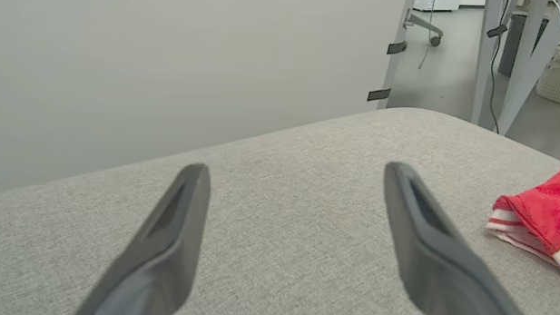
- the surface at (320,310) camera depth: 0.245 meters
- the surface at (532,65) camera depth: 1.097 meters
- the surface at (332,12) camera depth: 0.699 meters
- the surface at (274,305) camera depth: 0.242 meters
- the surface at (86,85) camera depth: 0.524 meters
- the surface at (47,266) camera depth: 0.245 meters
- Euclidean the surface at (86,85)–the surface at (59,113): 0.046 meters
- the surface at (59,113) depth: 0.519 meters
